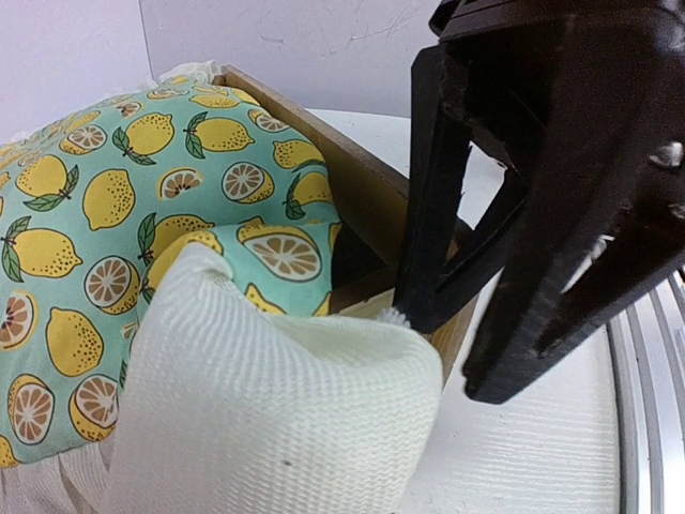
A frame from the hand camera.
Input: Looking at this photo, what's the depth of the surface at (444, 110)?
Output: 0.090 m
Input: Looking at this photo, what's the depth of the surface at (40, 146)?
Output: 0.121 m
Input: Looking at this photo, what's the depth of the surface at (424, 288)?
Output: 0.103 m
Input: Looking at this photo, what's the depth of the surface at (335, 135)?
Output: 0.177 m
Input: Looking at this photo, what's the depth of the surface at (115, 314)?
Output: 0.099 m
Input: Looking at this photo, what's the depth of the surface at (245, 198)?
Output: 0.127 m
